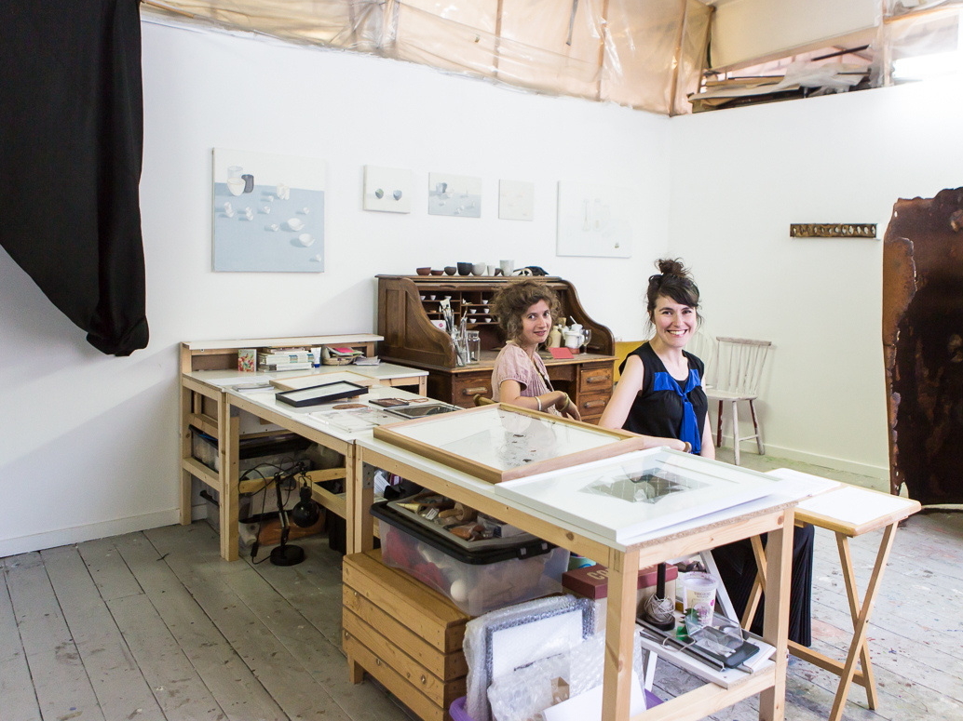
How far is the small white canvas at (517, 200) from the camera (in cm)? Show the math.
Opposite edges: (515, 181), (515, 220)
Real size ≈ 26.4 cm
Size in the image = 220 - 181 = 39 px
Focal length ≈ 760 px
Distance from the camera = focal length * real size / size in the image = 760 * 26.4 / 39 = 514.5 cm
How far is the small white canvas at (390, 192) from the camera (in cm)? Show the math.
Opposite edges: (364, 189), (411, 189)
Real size ≈ 28.2 cm
Size in the image = 411 - 364 = 47 px
Distance from the camera = focal length * real size / size in the image = 760 * 28.2 / 47 = 456.0 cm
